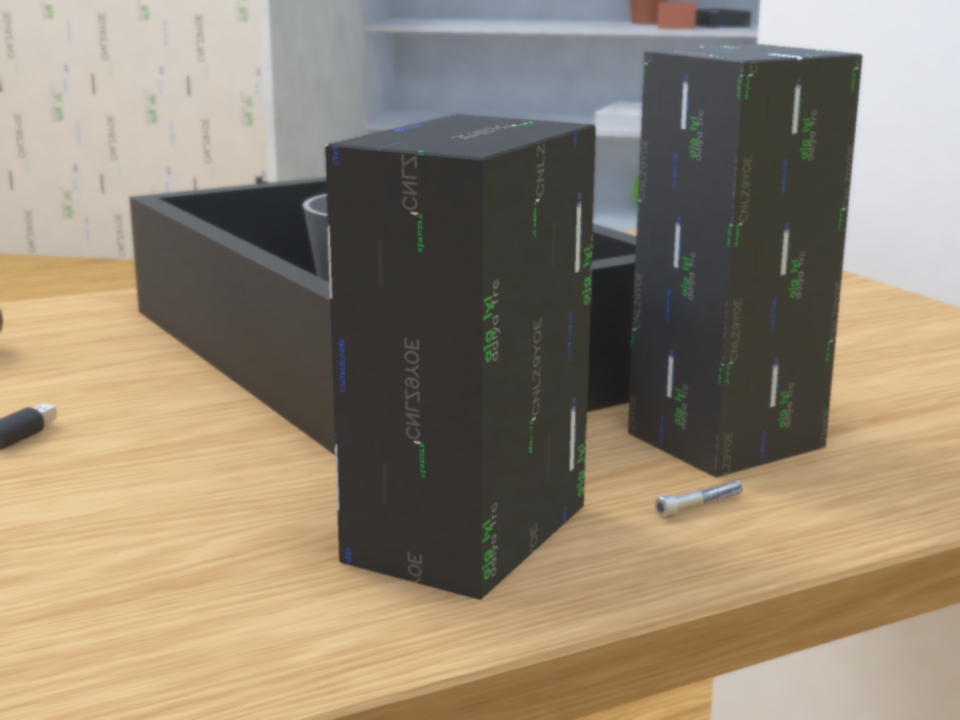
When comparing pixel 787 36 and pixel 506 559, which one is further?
pixel 787 36

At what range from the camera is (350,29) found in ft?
7.237

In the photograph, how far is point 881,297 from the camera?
86.5 centimetres

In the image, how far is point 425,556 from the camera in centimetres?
47.2

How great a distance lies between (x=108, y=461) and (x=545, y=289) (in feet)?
0.780

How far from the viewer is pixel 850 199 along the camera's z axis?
3.293 ft

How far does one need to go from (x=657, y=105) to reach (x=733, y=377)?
12.4 centimetres

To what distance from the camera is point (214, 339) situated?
711mm

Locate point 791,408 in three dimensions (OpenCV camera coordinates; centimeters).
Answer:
(14.3, 2.2, 58.7)

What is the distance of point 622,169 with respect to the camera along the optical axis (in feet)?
8.153

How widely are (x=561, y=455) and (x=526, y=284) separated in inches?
3.37

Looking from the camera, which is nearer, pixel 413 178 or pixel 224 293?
pixel 413 178

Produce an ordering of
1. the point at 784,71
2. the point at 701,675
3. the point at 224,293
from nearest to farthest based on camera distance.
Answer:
the point at 701,675
the point at 784,71
the point at 224,293

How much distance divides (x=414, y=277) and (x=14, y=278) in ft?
10.293

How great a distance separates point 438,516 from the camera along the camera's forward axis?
464 millimetres

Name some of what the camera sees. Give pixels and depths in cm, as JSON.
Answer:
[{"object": "plug", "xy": [25, 423], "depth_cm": 60.8}, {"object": "box", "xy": [459, 343], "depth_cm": 43.9}]

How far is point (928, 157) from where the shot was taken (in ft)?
3.041

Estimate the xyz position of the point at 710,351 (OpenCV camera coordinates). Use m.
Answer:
(0.101, -0.004, 0.561)
